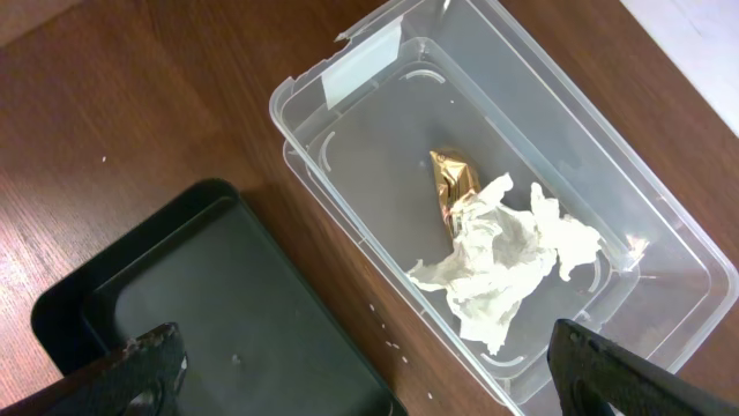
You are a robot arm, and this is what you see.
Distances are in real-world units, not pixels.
How far does the spot at (x=534, y=31) sit from the spot at (x=652, y=289)? No need to be exact.
Just about 276 mm.
Estimate, in the real 3D scene, the distance from the spot at (x=96, y=281) to the spot at (x=345, y=72). No need to be exact.
That's roughly 278 mm.
Estimate depth: the spot at (x=103, y=94). No need to be exact.
353 mm or so.
Report the depth value at the spot at (x=486, y=355). No need to be exact.
It's roughly 338 mm from the lens.
Need depth of the spot at (x=534, y=31) from the camera. No need to be exact.
Depth: 390 mm.
